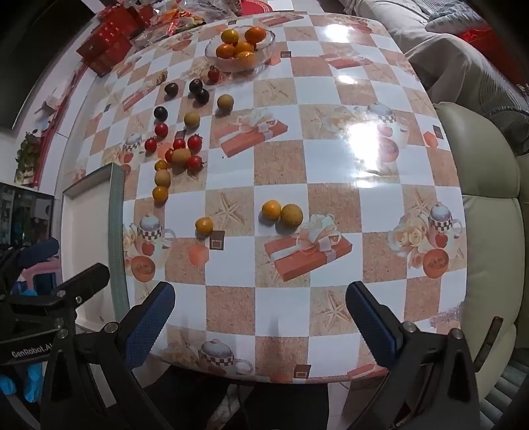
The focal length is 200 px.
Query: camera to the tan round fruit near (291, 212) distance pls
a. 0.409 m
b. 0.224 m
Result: b.
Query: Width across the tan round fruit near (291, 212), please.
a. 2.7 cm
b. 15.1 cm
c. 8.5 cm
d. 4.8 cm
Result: a.
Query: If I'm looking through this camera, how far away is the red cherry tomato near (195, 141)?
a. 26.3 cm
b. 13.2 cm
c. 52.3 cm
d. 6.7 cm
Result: a.
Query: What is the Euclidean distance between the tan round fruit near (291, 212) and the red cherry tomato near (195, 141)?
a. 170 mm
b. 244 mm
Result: a.
